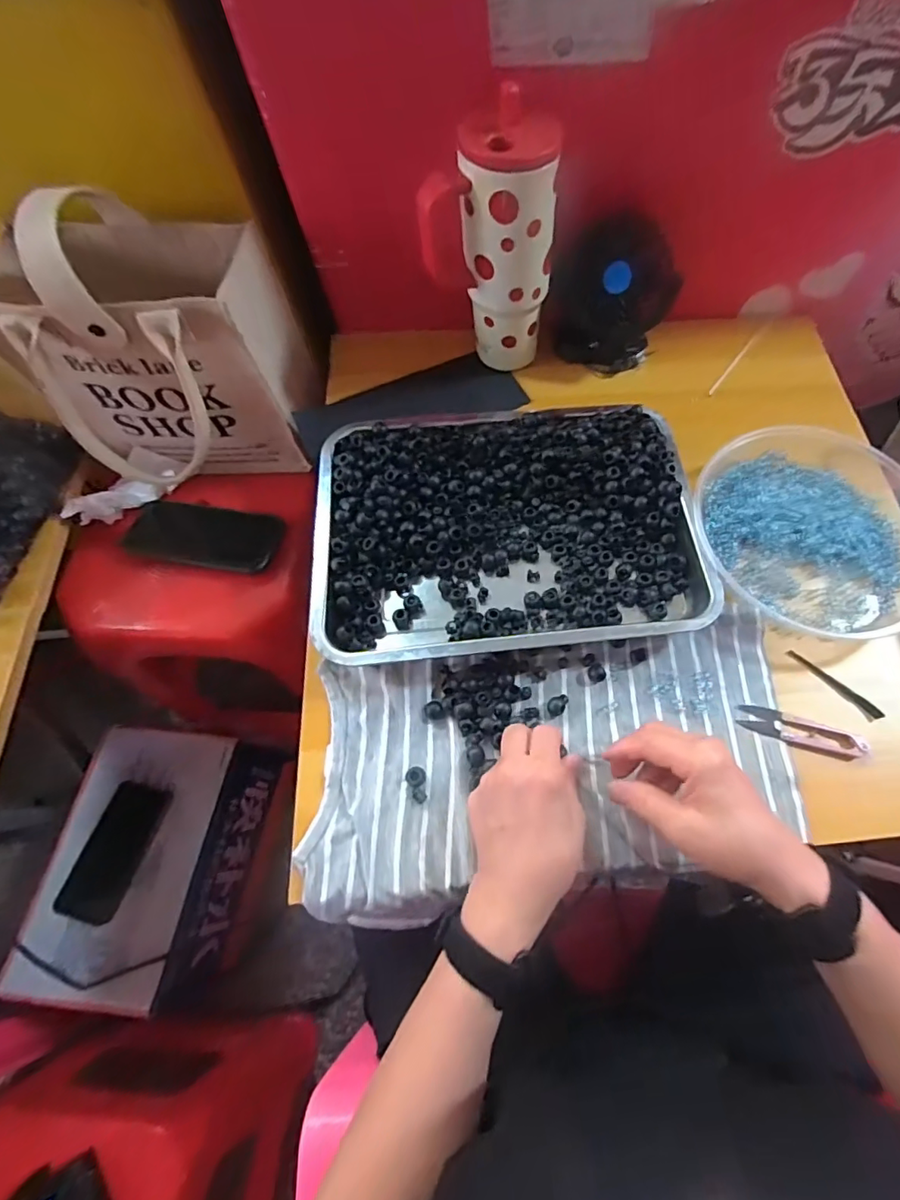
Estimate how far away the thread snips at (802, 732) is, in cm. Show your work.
Edges: (737, 710), (869, 752)
Real size parallel to the image plane ≈ 11.7 cm
Size in pixels = √((869 - 737)² + (752 - 710)²) = 139 px
Focal length ≈ 520 px
Depth = focal length · real size / size in pixels = 520 · 11.7 / 139 = 43.8 cm
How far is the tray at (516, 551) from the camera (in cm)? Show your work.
Edges: (309, 592), (709, 553)
Real size parallel to the image plane ≈ 37.9 cm
Size in pixels = √((709 - 309)² + (592 - 553)²) = 402 px
Depth = focal length · real size / size in pixels = 520 · 37.9 / 402 = 49.0 cm
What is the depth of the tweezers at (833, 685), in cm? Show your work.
Edges: (792, 650), (881, 720)
Real size parallel to the image plane ≈ 10.0 cm
Size in pixels = √((881 - 792)² + (720 - 650)²) = 113 px
Depth = focal length · real size / size in pixels = 520 · 10.0 / 113 = 46.0 cm
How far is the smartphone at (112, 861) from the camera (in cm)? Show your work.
Edges: (149, 783), (78, 920)
Real size parallel to the image plane ≈ 21.2 cm
Size in pixels = √((149 - 78)² + (920 - 783)²) = 154 px
Depth = focal length · real size / size in pixels = 520 · 21.2 / 154 = 71.6 cm
